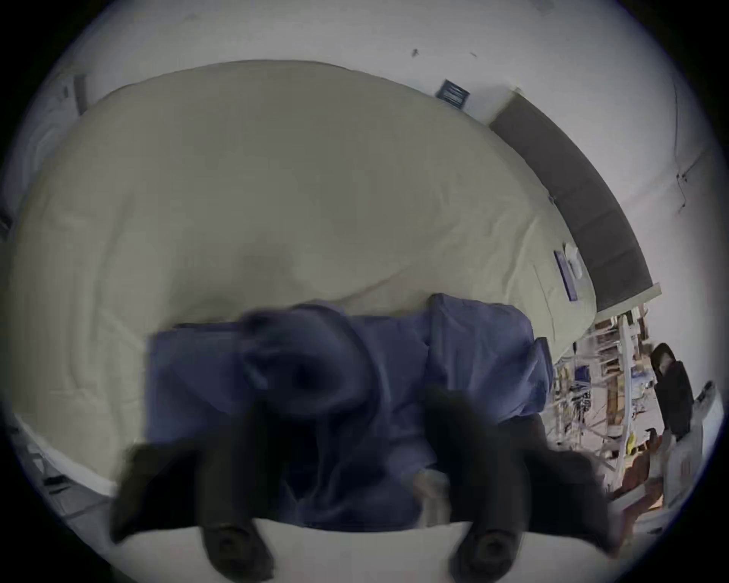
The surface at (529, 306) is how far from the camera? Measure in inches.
12.5

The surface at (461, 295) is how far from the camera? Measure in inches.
9.8

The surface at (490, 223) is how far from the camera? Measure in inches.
13.8

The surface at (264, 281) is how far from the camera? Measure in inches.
6.5

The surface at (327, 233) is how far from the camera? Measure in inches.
8.1

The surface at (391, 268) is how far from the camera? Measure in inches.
8.6

